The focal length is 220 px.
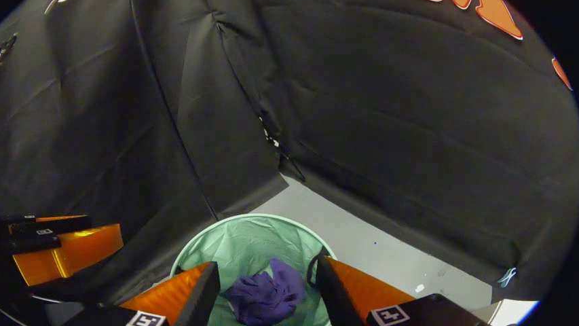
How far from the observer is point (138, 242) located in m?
0.863

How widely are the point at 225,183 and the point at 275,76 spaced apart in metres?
0.677

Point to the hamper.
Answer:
(238, 236)

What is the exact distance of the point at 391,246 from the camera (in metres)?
0.843

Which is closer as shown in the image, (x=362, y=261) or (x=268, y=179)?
(x=362, y=261)

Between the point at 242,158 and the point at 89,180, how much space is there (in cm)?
78.4

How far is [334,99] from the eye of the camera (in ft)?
2.498

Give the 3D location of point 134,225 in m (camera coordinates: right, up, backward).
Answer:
(-0.758, -0.345, -0.833)

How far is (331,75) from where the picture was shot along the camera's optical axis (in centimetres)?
68.6

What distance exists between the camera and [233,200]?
122.3cm

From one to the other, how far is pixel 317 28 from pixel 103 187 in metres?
1.078

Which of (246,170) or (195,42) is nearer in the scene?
(195,42)

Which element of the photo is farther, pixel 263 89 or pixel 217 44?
pixel 263 89

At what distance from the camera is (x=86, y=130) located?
1.841ft

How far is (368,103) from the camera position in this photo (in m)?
0.678

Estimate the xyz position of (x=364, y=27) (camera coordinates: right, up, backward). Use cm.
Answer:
(22.3, 42.2, -46.8)

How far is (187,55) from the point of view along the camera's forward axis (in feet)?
2.295

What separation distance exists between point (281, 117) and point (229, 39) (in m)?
0.483
